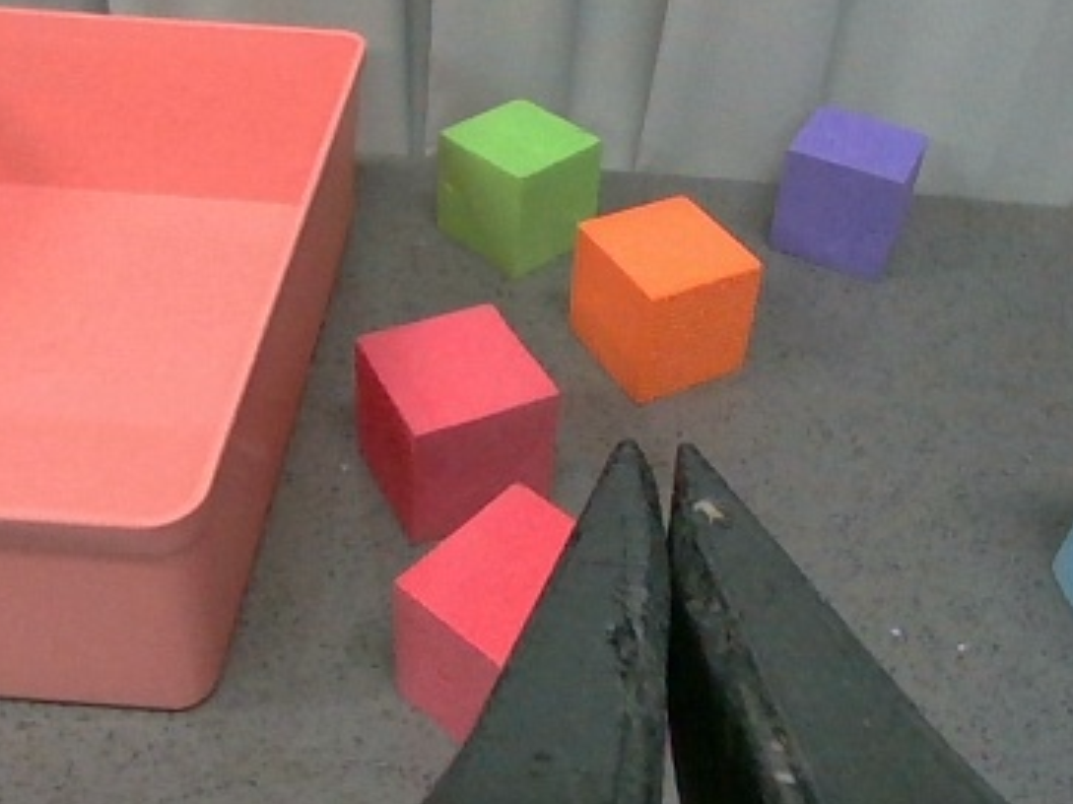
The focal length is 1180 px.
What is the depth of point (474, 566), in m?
0.372
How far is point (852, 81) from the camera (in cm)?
68.3
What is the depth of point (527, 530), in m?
0.386
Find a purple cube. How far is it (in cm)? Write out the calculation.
Position in the image: (849, 167)
Opposite edges: (822, 265), (867, 115)
Size in the image = sqrt((867 - 822)**2 + (265 - 115)**2) = 157 px
Real size ~ 8.5 cm
Distance = focal length * real size / size in the image = 1180 * 8.5 / 157 = 63.9 cm
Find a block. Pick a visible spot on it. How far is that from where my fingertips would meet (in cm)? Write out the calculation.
Where the fingertips would meet: at (649, 485), depth ~ 10.2 cm
Block: at (666, 285), depth ~ 50.4 cm
Forward = object depth - fingertip depth = 50.4 - 10.2 = 40.2 cm
Right of the fingertips ~ 4.8 cm
Down from the fingertips ~ -1.3 cm
Total distance = sqrt(forward**2 + right**2 + down**2) = sqrt(40.2**2 + 4.8**2 + (-1.3)**2) = 40.5 cm
